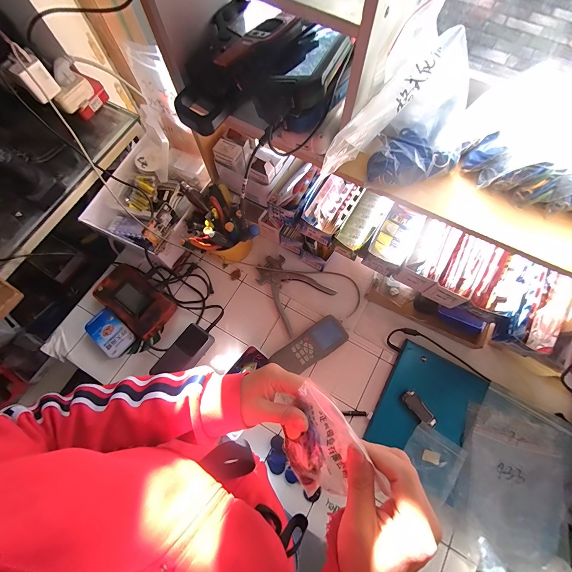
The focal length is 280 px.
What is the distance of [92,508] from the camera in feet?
0.60

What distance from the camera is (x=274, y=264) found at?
65.4cm

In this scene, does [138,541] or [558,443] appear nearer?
[138,541]

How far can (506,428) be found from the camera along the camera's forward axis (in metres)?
0.50

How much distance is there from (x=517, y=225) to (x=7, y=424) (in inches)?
23.22

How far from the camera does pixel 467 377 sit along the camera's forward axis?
556 mm

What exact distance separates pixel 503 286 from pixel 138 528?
58.2cm

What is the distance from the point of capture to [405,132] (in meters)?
0.36

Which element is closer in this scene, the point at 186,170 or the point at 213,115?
the point at 213,115

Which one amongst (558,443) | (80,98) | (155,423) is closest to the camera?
(155,423)

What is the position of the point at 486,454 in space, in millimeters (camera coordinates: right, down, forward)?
(354, 296, 497)

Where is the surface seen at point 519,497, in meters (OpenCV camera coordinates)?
(0.393, 0.357, 0.477)

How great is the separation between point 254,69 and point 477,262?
45.4 cm

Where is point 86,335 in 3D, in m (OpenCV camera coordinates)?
(-0.431, 0.108, 0.610)

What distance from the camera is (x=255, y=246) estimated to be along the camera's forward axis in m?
0.68

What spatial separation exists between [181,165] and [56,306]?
52.5cm

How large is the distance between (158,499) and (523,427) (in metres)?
0.60

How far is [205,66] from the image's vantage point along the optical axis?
37.7 cm

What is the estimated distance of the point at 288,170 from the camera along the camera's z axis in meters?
0.56

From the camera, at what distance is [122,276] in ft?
2.05

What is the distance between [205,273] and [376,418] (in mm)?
474

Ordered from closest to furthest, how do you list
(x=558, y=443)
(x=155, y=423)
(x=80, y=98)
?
(x=155, y=423)
(x=558, y=443)
(x=80, y=98)

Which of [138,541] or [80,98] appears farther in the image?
[80,98]
